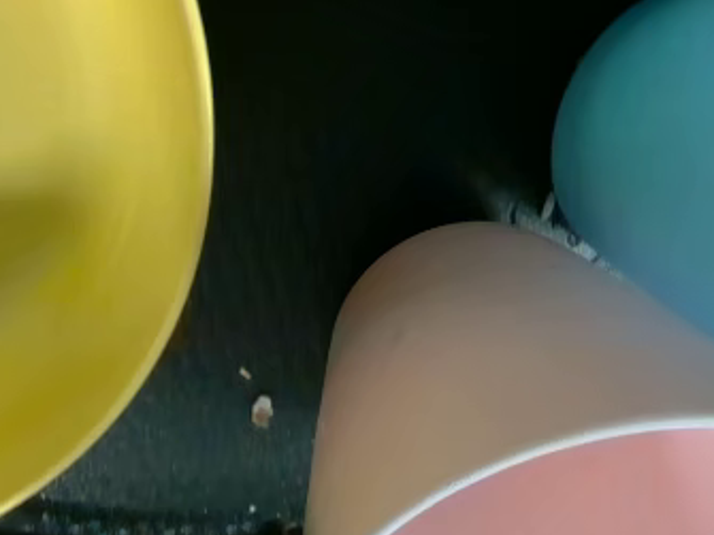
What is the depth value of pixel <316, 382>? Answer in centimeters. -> Looks like 15.2 cm.
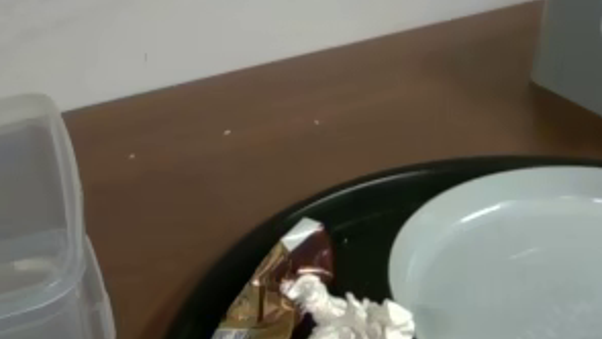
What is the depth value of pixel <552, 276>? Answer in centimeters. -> Looks like 35.5 cm.
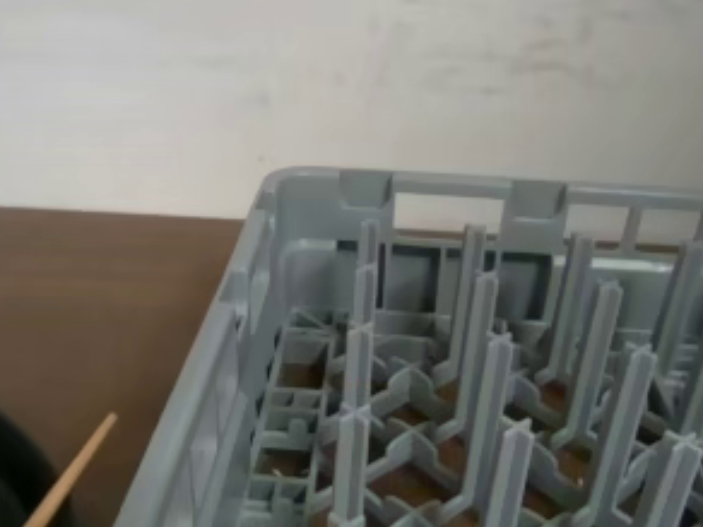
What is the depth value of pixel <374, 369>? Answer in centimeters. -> Looks like 42.5 cm.
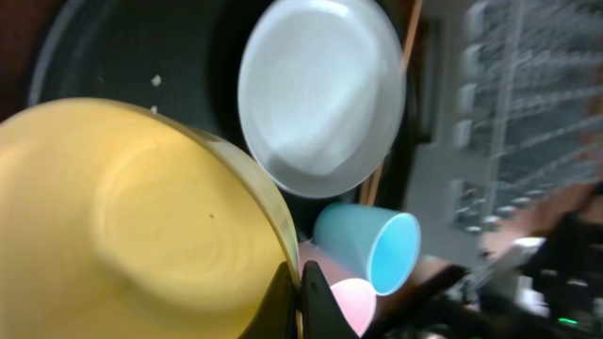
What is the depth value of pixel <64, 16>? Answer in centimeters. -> Looks like 17.1 cm.
